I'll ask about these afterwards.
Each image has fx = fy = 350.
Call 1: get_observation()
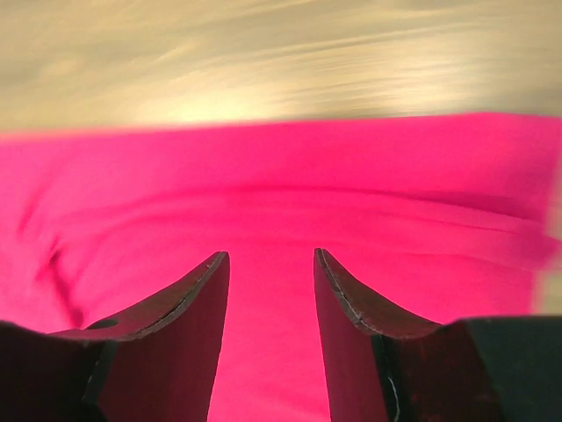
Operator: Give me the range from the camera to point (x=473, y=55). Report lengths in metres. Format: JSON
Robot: {"answer_m": 0.195}
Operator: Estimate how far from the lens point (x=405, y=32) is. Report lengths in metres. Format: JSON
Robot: {"answer_m": 0.199}
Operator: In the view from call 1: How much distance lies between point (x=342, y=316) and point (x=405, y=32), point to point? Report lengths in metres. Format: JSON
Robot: {"answer_m": 0.184}
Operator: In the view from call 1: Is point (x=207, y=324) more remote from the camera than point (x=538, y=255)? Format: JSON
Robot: {"answer": false}
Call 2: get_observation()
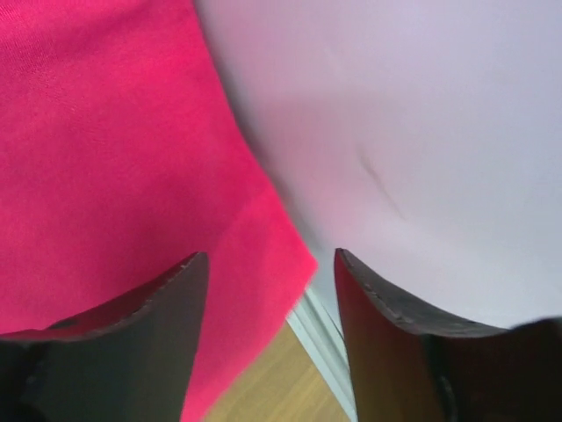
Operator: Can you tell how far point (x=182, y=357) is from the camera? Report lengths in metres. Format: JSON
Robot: {"answer_m": 0.111}
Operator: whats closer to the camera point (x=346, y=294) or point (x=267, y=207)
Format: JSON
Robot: {"answer": "point (x=346, y=294)"}
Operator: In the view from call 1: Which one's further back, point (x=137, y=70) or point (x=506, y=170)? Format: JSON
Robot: {"answer": "point (x=137, y=70)"}
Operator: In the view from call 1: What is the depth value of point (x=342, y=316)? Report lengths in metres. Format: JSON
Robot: {"answer_m": 0.082}
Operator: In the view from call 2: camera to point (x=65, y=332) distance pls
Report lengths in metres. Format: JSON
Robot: {"answer_m": 0.067}
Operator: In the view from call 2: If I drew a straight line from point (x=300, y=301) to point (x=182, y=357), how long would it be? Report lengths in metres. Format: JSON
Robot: {"answer_m": 0.143}
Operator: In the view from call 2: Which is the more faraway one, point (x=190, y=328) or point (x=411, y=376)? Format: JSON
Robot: {"answer": "point (x=190, y=328)"}
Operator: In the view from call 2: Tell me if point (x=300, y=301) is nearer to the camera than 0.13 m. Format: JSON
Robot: {"answer": false}
